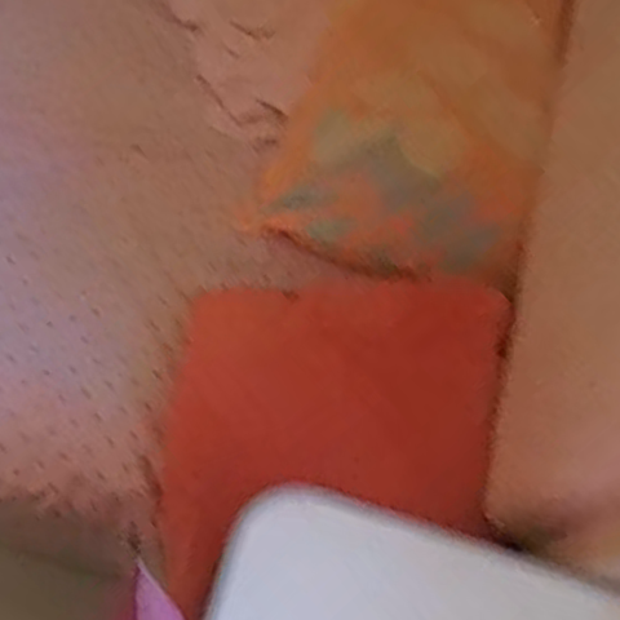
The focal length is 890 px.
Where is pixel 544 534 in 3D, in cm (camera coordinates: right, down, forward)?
(20.4, 19.6, 78.7)

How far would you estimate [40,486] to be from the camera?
3.015ft

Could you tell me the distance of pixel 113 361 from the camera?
37.74 inches

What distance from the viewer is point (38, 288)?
0.981 meters

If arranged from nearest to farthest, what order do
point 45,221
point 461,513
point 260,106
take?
point 461,513 → point 45,221 → point 260,106

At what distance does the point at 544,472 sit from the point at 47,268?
0.577 metres

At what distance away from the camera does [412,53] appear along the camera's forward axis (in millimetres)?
1185

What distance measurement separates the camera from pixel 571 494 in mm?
765

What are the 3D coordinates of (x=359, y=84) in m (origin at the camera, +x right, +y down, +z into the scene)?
(0.065, -0.297, 1.171)

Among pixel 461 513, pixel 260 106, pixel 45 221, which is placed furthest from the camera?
pixel 260 106

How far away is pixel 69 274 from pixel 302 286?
267 mm

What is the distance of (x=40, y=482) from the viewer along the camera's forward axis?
914 mm

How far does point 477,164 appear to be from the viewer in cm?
105.5

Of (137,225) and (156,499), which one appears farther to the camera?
(137,225)

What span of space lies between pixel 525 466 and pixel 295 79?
623mm

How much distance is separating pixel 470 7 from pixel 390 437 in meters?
0.643

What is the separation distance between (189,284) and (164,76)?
328 mm

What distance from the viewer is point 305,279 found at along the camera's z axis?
39.92 inches

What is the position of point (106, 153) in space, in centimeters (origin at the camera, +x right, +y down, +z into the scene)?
(-25.8, -19.9, 111.4)

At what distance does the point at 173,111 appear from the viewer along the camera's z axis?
1.149 meters

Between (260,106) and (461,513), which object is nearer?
(461,513)

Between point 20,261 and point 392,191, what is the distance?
439mm

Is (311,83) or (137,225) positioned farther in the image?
(311,83)
